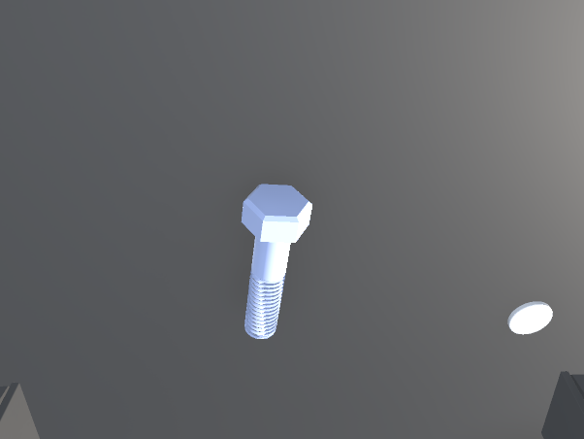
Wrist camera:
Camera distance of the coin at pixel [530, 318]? It's about 24.1 centimeters away.
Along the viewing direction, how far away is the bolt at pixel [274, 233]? Estimated at 17.7 centimeters.
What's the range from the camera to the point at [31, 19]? Depth: 15.0 centimeters.
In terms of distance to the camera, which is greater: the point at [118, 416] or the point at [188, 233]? It would be the point at [118, 416].
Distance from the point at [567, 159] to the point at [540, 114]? Roughly 2.3 centimeters in a straight line.
